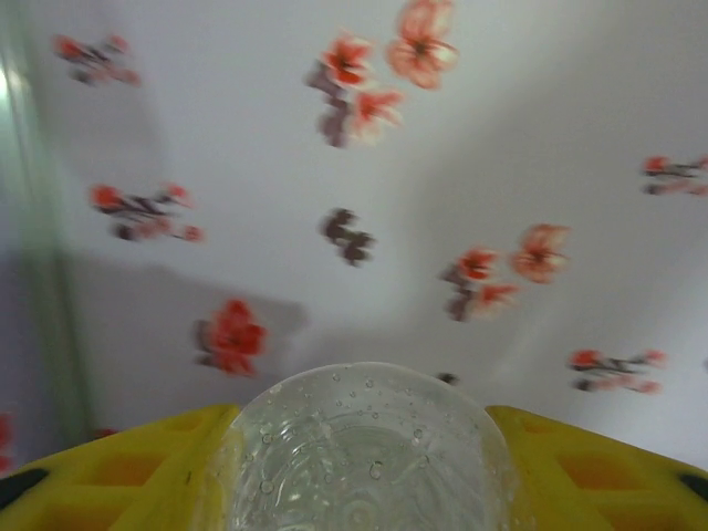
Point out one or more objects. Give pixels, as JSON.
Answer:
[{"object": "dimpled clear plastic bottle", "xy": [364, 453]}]

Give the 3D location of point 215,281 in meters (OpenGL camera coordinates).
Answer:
(-0.158, -0.019, -0.493)

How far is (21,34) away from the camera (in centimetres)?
38.1

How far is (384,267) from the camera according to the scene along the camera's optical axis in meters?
0.474

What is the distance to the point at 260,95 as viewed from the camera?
0.398 m

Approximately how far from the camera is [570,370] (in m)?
0.526

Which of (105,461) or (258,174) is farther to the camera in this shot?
(258,174)

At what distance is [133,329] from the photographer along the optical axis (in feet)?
1.742

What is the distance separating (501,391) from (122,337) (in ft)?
1.576

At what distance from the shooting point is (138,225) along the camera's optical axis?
0.464 meters

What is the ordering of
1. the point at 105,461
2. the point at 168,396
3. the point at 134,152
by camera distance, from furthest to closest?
the point at 168,396 → the point at 134,152 → the point at 105,461

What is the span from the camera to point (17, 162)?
410 mm

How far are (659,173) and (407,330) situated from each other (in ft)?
0.983

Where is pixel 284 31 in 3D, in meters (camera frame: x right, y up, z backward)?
(-0.060, 0.202, -0.372)

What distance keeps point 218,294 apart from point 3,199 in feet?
0.735

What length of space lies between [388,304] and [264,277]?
0.470 feet

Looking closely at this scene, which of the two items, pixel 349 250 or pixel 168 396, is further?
pixel 168 396

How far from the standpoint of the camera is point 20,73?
39.1 centimetres
